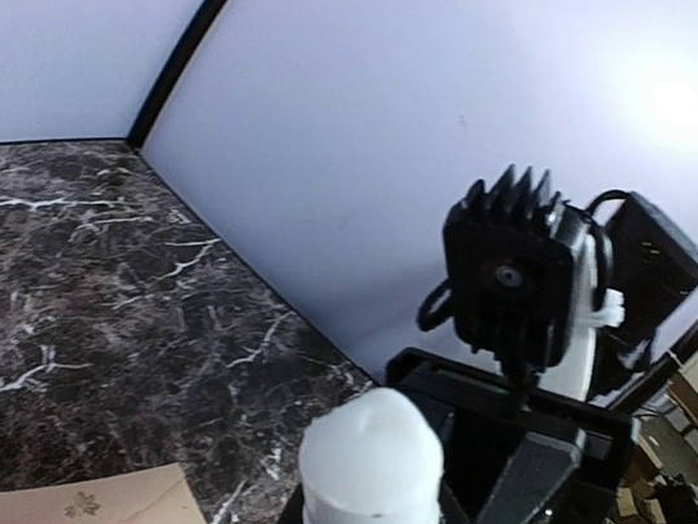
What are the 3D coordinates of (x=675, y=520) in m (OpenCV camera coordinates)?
(2.349, 1.873, 2.178)

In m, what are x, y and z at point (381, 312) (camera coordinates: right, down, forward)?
(0.055, 0.085, 0.736)

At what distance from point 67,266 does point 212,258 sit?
0.25 m

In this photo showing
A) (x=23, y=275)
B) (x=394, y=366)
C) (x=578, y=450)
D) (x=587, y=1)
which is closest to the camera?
(x=578, y=450)

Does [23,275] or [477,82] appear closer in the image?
[23,275]

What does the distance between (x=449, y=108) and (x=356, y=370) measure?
0.43 m

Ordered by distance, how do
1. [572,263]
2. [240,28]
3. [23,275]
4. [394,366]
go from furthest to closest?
[240,28]
[23,275]
[394,366]
[572,263]

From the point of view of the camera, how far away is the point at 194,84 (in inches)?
30.31

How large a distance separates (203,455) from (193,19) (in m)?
0.74

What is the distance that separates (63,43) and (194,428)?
58.1cm

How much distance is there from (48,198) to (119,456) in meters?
0.38

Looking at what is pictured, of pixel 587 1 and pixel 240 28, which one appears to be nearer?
pixel 587 1

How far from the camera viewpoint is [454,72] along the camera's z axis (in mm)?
612

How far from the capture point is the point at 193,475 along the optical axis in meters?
0.37

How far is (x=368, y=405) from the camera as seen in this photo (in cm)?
6.0

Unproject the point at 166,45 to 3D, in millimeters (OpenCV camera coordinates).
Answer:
(-346, -405, 713)

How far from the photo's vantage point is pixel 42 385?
1.088ft

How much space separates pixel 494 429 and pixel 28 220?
569mm

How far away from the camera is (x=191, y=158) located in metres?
0.80

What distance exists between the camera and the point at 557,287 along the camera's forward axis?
0.10 meters

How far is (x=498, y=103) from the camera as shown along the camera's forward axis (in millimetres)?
602

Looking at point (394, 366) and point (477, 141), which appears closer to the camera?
point (394, 366)

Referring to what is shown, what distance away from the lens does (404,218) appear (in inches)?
27.16
